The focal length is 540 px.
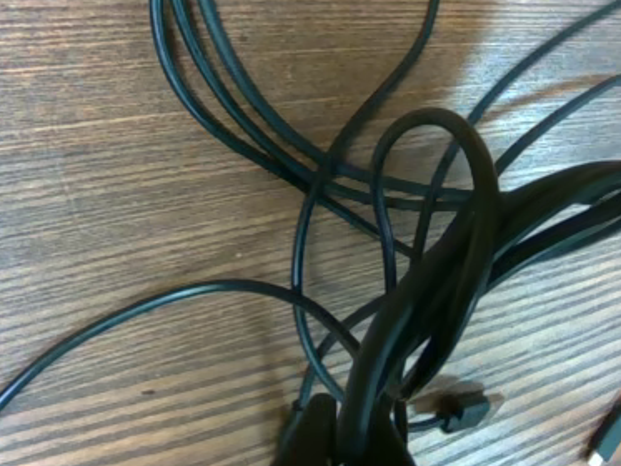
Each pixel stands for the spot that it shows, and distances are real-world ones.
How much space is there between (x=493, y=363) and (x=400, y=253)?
6.8 centimetres

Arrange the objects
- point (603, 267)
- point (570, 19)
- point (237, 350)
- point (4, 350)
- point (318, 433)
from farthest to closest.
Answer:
point (603, 267), point (570, 19), point (237, 350), point (4, 350), point (318, 433)

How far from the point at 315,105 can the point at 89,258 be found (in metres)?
0.08

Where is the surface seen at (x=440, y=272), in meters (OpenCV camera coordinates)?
(0.022, 0.007, 0.092)

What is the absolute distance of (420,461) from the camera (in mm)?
207

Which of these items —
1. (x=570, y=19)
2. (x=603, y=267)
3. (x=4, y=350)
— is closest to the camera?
(x=4, y=350)

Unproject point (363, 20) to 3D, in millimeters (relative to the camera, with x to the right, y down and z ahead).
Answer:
(17, -68, 172)

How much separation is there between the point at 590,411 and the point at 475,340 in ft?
0.28

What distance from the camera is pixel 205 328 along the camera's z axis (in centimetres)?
16.7

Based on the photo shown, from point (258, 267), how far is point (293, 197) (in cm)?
2.4

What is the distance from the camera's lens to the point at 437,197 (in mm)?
190

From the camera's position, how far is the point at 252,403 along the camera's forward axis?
176mm

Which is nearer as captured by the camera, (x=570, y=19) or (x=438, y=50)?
(x=438, y=50)

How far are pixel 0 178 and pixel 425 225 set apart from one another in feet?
0.41

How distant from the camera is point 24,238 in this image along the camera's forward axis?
0.476ft

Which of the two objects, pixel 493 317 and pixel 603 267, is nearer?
pixel 493 317

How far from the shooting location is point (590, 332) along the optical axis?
23.4 centimetres

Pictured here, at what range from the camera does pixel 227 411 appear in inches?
6.83

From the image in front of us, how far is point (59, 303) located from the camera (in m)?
0.15

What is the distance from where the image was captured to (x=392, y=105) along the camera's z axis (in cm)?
18.0

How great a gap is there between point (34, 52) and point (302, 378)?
0.12m

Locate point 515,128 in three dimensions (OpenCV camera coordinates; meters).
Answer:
(0.078, -0.040, 0.201)

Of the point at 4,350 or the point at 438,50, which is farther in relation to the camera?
the point at 438,50
